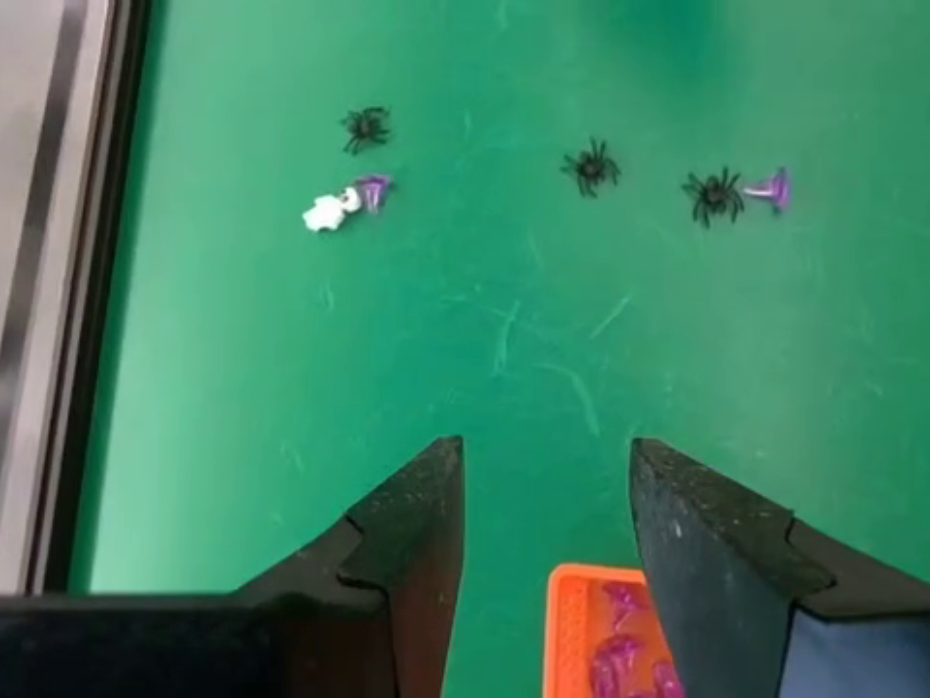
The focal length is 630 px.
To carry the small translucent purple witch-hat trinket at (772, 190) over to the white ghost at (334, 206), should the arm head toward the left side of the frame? yes
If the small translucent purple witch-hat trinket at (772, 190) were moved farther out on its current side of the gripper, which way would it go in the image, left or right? right
